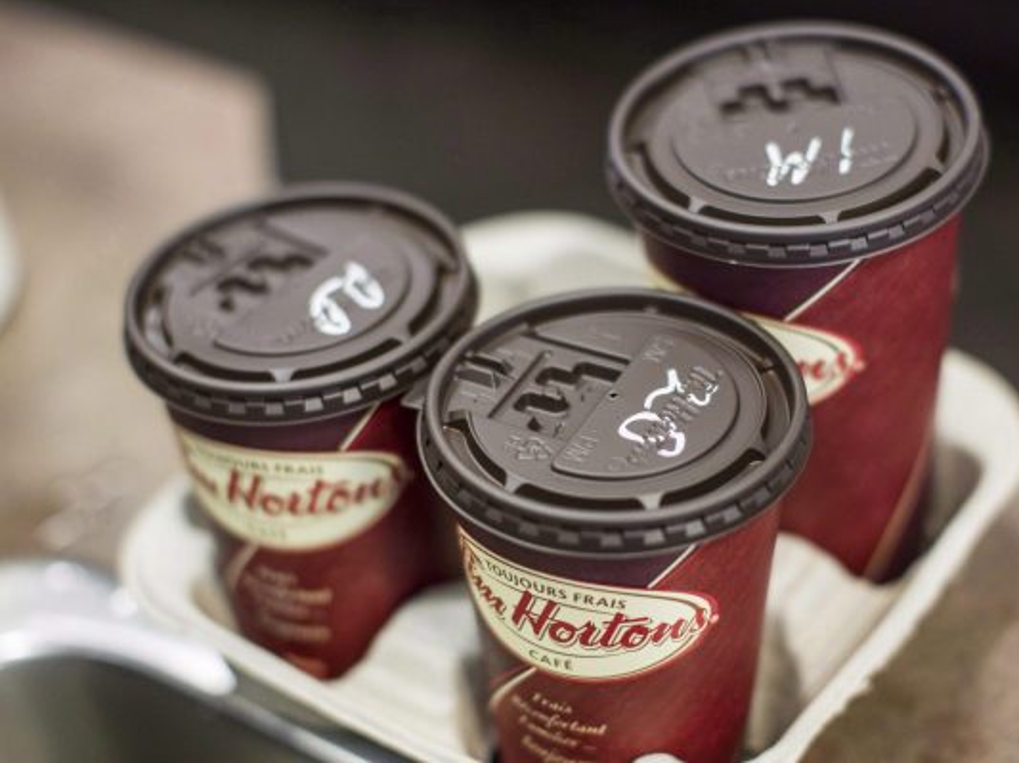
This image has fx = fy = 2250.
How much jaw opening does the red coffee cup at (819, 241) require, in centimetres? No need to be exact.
8
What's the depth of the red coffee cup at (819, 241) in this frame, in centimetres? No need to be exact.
52
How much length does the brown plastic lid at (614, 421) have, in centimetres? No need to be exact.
9
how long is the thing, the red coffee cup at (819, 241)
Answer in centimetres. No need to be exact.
14
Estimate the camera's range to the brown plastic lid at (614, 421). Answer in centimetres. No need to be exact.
51
